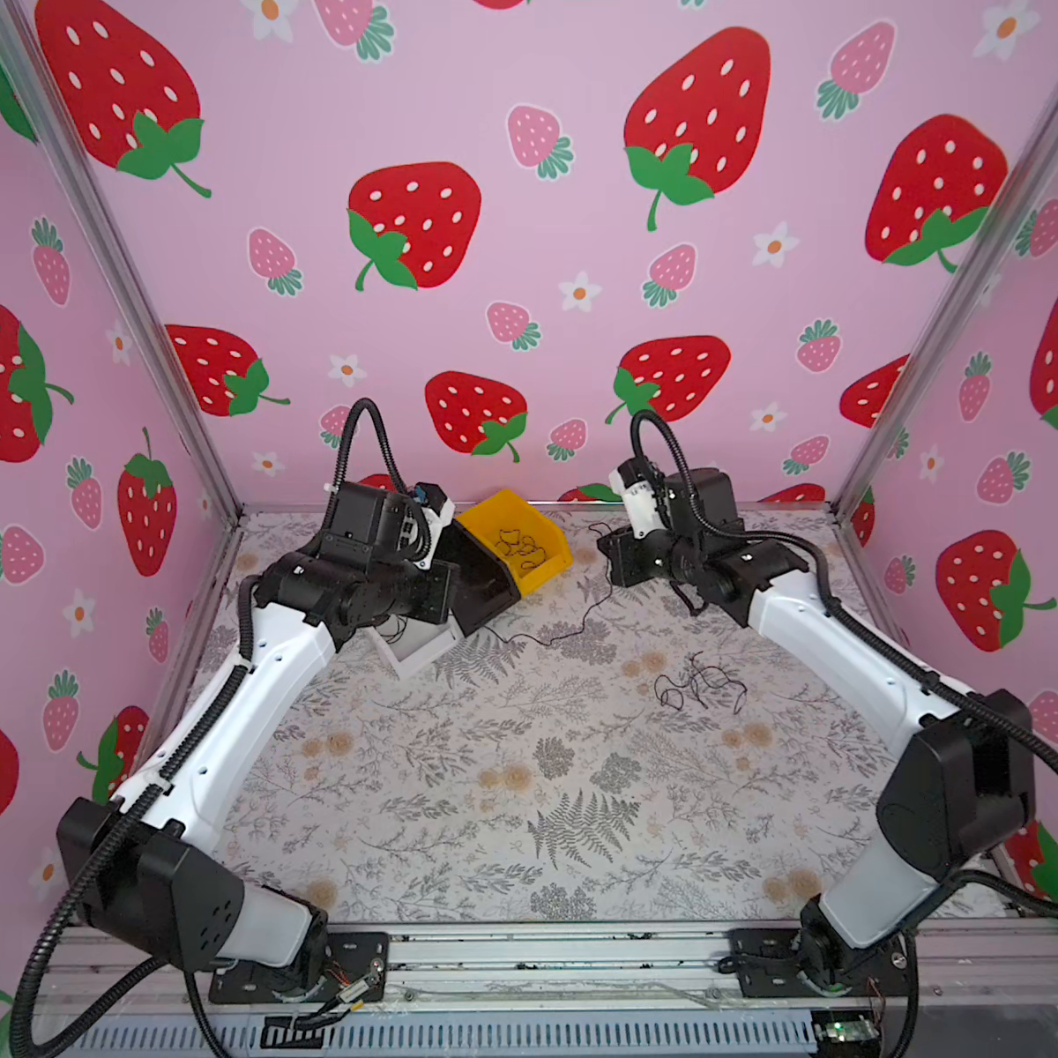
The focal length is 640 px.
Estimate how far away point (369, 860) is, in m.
0.83
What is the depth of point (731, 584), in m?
0.62
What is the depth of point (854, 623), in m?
0.53
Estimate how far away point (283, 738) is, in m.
0.94
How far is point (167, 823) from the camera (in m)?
0.41
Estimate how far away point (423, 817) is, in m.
0.87
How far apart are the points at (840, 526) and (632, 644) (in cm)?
53.9
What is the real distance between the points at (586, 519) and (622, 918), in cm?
68.1
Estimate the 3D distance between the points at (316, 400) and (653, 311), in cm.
57.1
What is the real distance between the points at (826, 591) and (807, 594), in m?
0.02
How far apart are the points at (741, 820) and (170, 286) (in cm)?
110.5
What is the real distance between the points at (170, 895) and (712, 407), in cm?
102.5
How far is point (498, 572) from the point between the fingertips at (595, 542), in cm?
23.6
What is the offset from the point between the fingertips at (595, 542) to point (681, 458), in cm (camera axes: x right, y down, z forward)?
5.3, -7.4, -22.3
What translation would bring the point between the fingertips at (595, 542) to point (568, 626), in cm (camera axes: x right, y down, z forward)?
-1.6, 13.0, 21.0
